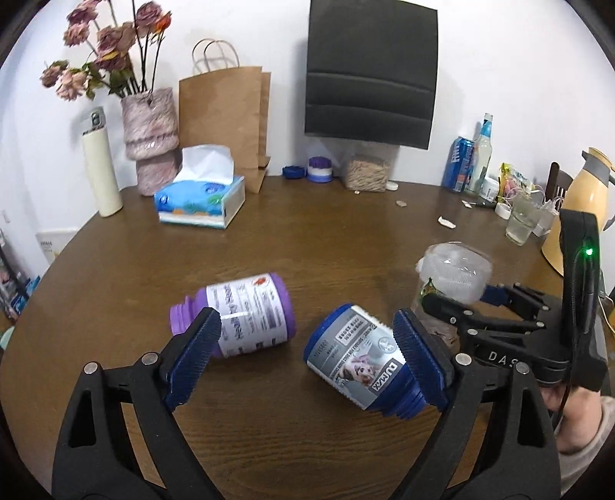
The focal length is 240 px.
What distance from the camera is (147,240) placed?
31.9 cm

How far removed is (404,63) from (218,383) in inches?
21.22

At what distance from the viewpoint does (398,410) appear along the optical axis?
119 mm

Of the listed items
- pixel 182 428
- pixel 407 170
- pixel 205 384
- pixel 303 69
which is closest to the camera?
pixel 182 428

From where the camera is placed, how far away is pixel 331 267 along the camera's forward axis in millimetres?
299

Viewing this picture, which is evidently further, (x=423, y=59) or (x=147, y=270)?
(x=423, y=59)

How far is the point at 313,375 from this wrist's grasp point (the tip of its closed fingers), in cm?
9.3

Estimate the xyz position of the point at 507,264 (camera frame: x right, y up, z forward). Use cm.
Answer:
(38.1, -3.5, 32.4)

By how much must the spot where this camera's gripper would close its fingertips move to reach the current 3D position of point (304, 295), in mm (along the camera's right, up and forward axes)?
(-1, -20, 128)

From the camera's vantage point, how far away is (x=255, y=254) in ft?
1.019

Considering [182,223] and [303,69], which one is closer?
[182,223]

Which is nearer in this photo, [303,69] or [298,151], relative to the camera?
[303,69]

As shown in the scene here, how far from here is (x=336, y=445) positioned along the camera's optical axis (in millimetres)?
131

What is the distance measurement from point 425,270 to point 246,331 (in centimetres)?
15.3

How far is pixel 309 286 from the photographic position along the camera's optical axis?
271mm

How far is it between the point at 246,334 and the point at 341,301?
123mm

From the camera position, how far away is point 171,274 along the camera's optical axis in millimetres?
267

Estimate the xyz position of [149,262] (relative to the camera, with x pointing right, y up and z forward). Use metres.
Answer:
(-0.218, -0.024, 0.279)

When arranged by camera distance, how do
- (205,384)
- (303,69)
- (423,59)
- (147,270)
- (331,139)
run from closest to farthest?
1. (205,384)
2. (147,270)
3. (423,59)
4. (303,69)
5. (331,139)

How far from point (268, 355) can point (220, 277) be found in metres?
0.119

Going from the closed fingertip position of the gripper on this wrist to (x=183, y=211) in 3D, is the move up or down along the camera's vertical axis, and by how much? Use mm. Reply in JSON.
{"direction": "up", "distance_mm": 88}

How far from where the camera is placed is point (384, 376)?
0.422ft

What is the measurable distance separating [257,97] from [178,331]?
421 millimetres

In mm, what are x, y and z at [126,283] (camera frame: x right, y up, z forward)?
(-235, -50, 243)

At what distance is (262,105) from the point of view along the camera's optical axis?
405 millimetres

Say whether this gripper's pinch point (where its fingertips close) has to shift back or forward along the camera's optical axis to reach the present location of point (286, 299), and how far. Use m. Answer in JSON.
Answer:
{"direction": "forward", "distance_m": 0.049}

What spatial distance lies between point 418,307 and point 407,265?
0.130 meters
